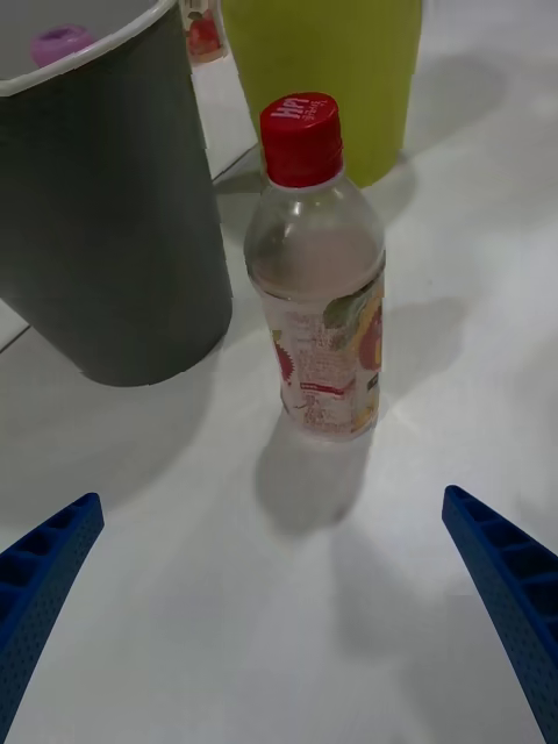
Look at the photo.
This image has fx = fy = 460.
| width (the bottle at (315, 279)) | 6.4 centimetres. |
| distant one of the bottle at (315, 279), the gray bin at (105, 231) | The gray bin. |
